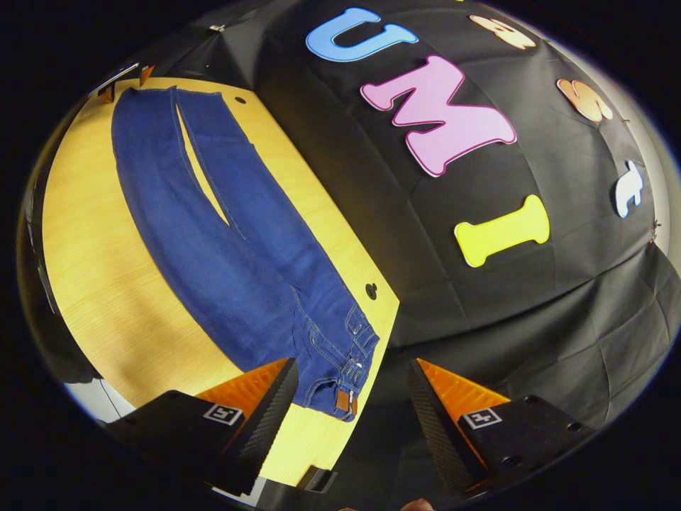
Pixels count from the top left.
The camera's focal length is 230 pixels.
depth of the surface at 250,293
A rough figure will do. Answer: 12 inches from the camera.
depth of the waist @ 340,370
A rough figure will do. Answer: 14 inches from the camera.
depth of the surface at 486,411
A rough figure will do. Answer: 2 inches from the camera.
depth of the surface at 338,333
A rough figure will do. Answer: 17 inches from the camera.
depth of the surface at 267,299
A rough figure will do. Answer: 13 inches from the camera.
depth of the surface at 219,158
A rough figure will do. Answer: 14 inches from the camera.
